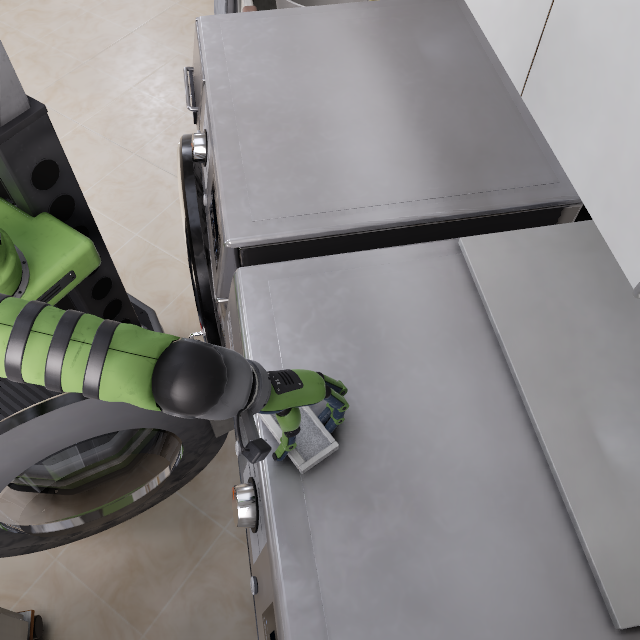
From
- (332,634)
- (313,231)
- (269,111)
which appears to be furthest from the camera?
(269,111)

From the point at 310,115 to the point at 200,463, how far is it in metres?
0.84

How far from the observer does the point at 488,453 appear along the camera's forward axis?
0.81 metres

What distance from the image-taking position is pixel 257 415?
2.747ft

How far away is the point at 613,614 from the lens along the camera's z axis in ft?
2.27

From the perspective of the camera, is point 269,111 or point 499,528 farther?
point 269,111

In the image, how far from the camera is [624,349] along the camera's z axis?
2.906 ft

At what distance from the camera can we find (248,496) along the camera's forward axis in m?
0.81

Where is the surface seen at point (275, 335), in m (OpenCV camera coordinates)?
(-0.068, 0.024, 0.909)

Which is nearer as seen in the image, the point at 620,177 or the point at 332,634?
the point at 620,177

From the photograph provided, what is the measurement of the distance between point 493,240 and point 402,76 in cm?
48.3

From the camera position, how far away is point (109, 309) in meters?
1.58

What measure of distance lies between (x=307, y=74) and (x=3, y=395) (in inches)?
46.68

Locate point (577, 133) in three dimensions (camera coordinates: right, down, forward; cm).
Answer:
(30.3, -21.9, 70.0)

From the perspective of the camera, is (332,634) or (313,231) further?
(313,231)

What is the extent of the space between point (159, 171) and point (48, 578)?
5.264 ft

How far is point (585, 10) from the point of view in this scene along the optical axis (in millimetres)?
652

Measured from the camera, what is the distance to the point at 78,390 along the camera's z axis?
56.4cm

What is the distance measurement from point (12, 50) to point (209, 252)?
2.43m

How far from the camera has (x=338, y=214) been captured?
1.05m

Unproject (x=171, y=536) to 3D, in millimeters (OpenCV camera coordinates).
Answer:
(-424, 618, 1698)

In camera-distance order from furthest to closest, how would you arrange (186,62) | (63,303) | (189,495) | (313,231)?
1. (186,62)
2. (189,495)
3. (63,303)
4. (313,231)

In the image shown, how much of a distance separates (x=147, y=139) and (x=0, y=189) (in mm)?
1503
